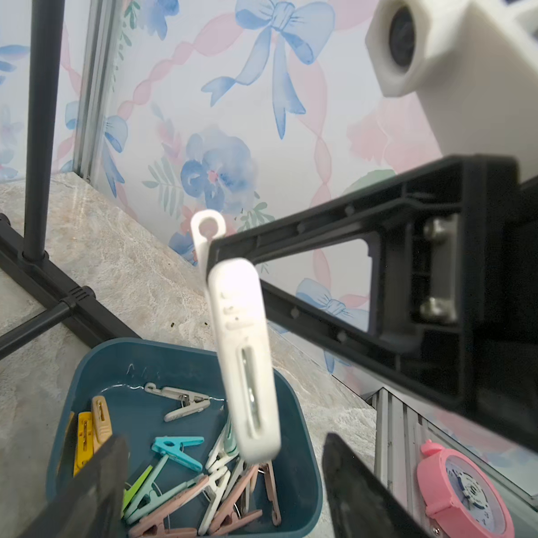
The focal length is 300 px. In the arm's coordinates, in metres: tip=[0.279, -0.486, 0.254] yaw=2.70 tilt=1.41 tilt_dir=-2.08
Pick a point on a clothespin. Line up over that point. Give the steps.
Clothespin: at (194, 402)
Going straight down, the gripper lands at: (226, 444)
Gap right in the picture ~ 0.058 m, ignoring height (the point only appears left of the landing spot because of the viewpoint)
Gap up in the picture ~ 0.161 m
Picture right, in the arm's axes = (cos(yaw), sin(yaw)) = (cos(2.70), sin(2.70)) = (-0.904, 0.427)
Picture up, in the arm's axes = (-sin(yaw), cos(yaw)) = (-0.427, -0.904)
Move = gap right * picture right + gap up * picture up = 0.058 * (-0.904, 0.427) + 0.161 * (-0.427, -0.904) = (-0.121, -0.121) m
Target = tip + move = (0.279, -0.486) + (-0.121, -0.121) = (0.158, -0.607) m
Length of the move = sqrt((-0.121)**2 + (-0.121)**2) = 0.171 m
Lined up to begin with (within 0.02 m)? 0.171 >= 0.02, so no
